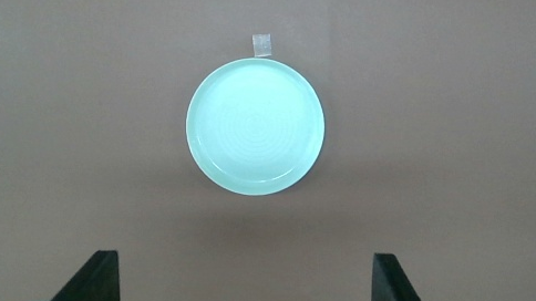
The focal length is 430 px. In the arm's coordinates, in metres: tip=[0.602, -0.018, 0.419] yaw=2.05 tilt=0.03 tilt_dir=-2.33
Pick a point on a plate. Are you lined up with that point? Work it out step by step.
Plate: at (254, 116)
Where the gripper would land: (269, 125)
Offset right in the image ≈ -0.022 m
Offset up in the image ≈ 0.012 m
Image right, in the arm's axes = (cos(yaw), sin(yaw)) = (cos(2.05), sin(2.05)) = (-0.461, 0.887)
Image up, in the arm's axes = (-sin(yaw), cos(yaw)) = (-0.887, -0.461)
Move = offset right * image right + offset up * image up = -0.022 * (-0.461, 0.887) + 0.012 * (-0.887, -0.461) = (-0.001, -0.025) m
Target = tip + move = (0.602, -0.018) + (-0.001, -0.025) = (0.601, -0.043) m
Length of the move = sqrt((-0.001)^2 + (-0.025)^2) = 0.025 m
Lined up (within 0.02 m)? 0.025 >= 0.02, so no
